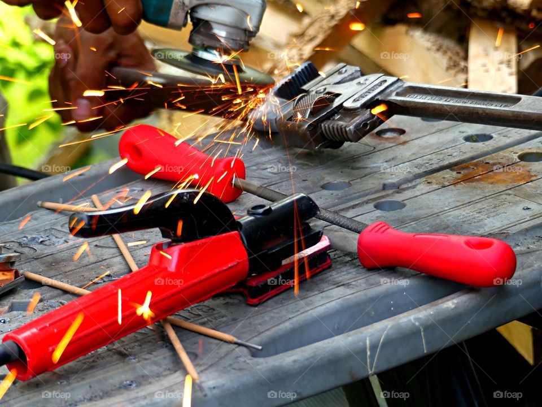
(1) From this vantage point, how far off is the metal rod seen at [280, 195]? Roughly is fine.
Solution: The metal rod seen at [280, 195] sits about 34 inches away.
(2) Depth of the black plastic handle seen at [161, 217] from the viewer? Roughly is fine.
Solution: It's roughly 27 inches from the lens.
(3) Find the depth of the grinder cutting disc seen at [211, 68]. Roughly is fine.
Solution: Somewhere near 39 inches.
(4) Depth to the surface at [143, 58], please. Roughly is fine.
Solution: Roughly 46 inches.
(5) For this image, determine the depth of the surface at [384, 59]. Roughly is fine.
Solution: I'd estimate 54 inches.
